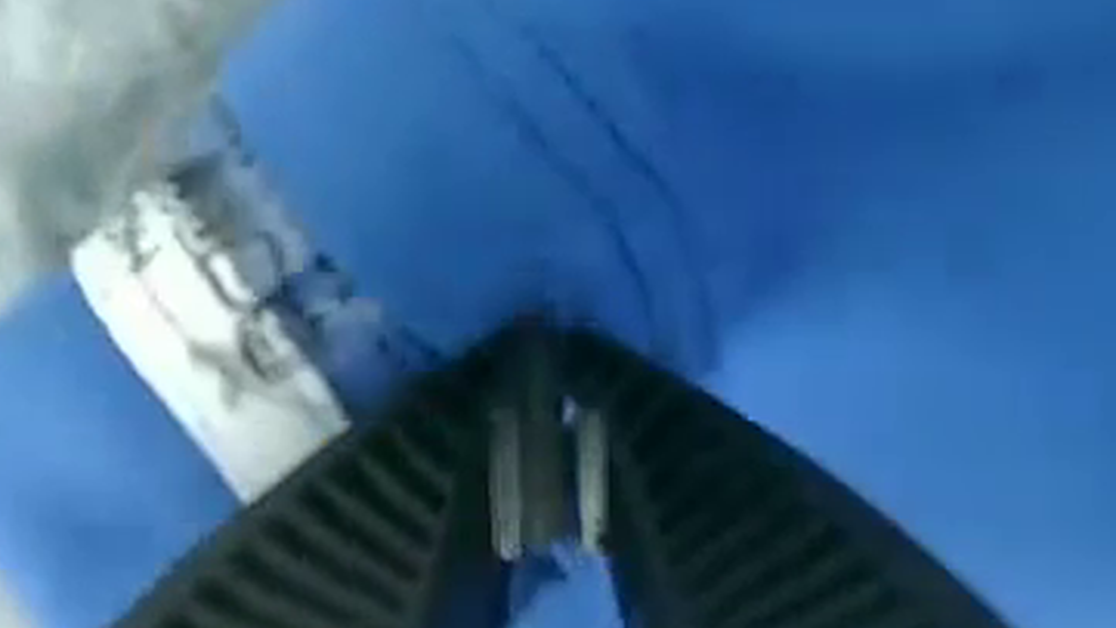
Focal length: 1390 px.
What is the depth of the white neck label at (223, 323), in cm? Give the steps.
Physical span ≈ 1.3 cm
Endpoints: (149, 385), (271, 284)
Span in pixels = √((271 - 149)² + (385 - 284)²) = 158 px
Distance from the camera = focal length × physical span / span in pixels = 1390 × 1.3 / 158 = 11.4 cm
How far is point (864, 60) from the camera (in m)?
0.116
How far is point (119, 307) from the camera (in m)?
0.112
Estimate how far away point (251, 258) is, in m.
0.112
